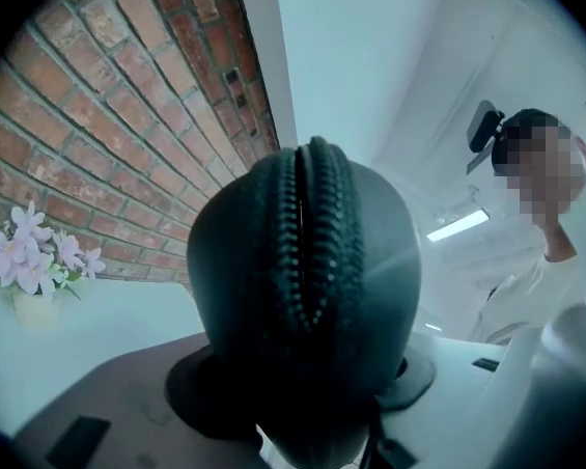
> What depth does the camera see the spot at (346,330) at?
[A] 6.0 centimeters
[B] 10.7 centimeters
A
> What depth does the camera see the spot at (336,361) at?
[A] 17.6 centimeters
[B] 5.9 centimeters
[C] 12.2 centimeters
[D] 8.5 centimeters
B
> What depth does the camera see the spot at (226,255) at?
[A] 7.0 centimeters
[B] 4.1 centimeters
A
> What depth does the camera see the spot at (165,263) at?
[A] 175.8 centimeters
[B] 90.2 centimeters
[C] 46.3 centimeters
C
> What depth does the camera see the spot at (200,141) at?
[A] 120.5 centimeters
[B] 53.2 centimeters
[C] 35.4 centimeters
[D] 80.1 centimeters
C
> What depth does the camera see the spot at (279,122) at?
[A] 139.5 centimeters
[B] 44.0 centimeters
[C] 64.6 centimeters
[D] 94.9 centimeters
B
